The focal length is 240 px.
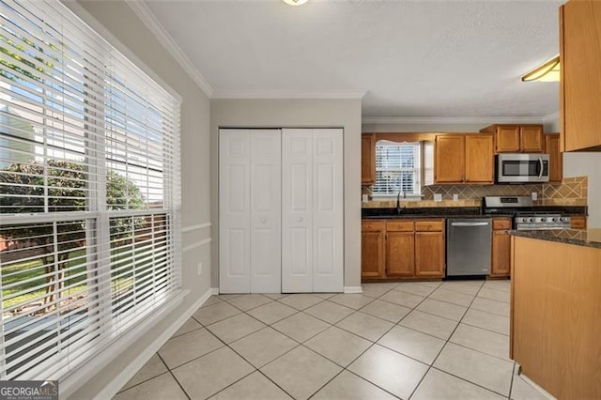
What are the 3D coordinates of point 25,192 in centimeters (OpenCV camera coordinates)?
(-115, -3, 102)

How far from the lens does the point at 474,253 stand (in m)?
3.47

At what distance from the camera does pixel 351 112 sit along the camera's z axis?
9.83 feet

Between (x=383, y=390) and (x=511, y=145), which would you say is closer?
(x=383, y=390)

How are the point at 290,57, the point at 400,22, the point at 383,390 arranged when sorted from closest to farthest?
the point at 383,390 < the point at 400,22 < the point at 290,57

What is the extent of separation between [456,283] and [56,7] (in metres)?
4.50

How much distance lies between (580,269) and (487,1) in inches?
67.4

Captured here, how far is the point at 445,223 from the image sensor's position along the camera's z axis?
3482 mm

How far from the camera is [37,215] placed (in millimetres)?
1032

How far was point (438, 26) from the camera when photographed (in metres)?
1.84

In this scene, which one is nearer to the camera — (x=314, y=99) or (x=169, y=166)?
(x=169, y=166)

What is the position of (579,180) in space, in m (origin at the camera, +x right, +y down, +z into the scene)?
(4.26, -0.29, 3.73)

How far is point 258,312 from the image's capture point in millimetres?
2516

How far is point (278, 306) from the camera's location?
2648mm

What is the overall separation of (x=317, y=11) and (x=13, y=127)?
5.79ft

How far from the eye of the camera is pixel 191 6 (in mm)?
1643

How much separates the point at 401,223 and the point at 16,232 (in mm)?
3574

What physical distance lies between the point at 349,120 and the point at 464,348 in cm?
249

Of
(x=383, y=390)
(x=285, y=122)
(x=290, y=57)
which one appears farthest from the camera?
(x=285, y=122)

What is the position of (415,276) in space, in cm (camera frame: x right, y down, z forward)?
(163, 108, 346)

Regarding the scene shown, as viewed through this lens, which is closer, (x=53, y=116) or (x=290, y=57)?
(x=53, y=116)

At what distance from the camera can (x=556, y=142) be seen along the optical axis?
380 cm

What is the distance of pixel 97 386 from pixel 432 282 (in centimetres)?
365
